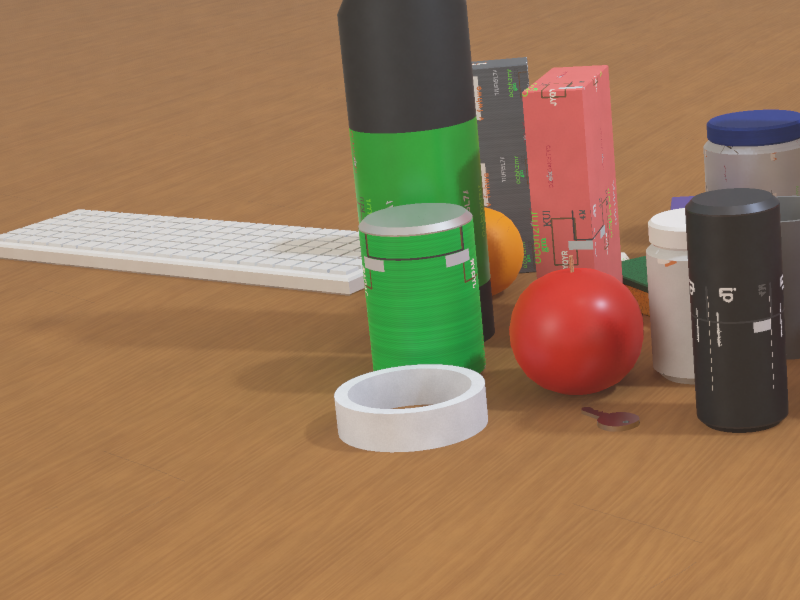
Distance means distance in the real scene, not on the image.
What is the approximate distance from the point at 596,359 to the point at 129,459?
28.9 centimetres

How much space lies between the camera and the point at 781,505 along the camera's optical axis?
95.0cm

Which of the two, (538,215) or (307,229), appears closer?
(538,215)

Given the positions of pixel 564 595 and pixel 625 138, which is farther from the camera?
pixel 625 138

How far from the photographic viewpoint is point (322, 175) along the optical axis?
1.90m

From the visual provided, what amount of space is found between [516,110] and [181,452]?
43.7 centimetres

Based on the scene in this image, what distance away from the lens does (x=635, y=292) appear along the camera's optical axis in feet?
4.28

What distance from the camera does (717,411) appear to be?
1056mm

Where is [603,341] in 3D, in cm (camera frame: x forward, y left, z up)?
(111.0, -12.3, -2.5)

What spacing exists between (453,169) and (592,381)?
0.642 ft

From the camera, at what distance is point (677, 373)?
1145 mm

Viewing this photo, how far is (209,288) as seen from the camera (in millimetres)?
1495

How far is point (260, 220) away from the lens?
172.1 cm

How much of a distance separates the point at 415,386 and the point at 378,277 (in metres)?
0.07

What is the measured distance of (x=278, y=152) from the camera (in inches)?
80.56

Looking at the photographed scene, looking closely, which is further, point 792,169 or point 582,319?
point 792,169

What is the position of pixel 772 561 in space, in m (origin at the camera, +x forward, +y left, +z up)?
(0.886, -0.179, -0.126)
